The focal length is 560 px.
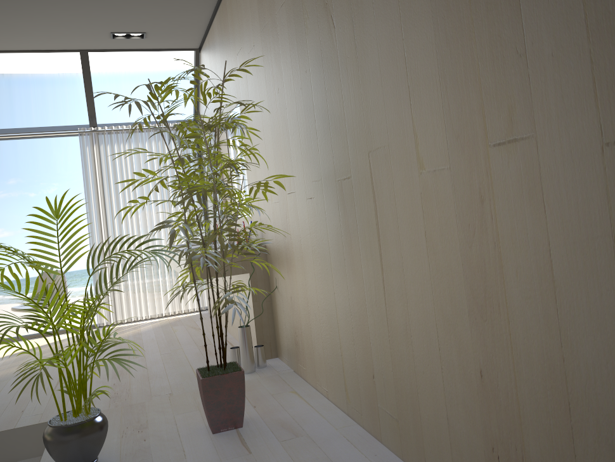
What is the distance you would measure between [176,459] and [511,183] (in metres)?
1.83

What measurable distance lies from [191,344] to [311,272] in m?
2.08

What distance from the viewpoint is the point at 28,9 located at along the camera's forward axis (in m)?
4.25

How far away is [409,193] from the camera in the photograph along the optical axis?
6.12 feet

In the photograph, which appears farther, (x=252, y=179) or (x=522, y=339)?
(x=252, y=179)

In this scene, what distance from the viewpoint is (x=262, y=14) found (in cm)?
332

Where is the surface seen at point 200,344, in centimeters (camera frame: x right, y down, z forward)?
(-87, 91, 463)

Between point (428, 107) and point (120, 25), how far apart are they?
13.0 feet

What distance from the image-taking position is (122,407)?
3216 mm

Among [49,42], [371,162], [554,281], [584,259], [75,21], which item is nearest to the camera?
[584,259]

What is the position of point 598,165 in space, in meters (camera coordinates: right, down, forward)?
(0.58, -0.13, 1.11)

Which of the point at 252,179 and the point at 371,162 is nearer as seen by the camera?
the point at 371,162

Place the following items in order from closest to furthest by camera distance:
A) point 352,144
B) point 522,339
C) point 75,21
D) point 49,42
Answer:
point 522,339, point 352,144, point 75,21, point 49,42

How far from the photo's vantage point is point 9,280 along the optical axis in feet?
7.22

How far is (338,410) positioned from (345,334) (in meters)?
0.43

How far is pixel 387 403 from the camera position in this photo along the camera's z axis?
2.24m

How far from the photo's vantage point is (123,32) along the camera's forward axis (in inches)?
195

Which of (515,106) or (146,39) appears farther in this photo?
(146,39)

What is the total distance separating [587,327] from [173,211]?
5375mm

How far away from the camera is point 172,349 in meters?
4.54

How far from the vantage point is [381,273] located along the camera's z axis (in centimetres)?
215

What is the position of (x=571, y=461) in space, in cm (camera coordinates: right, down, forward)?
(60, 52, 130)

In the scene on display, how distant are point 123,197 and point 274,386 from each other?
11.4 feet
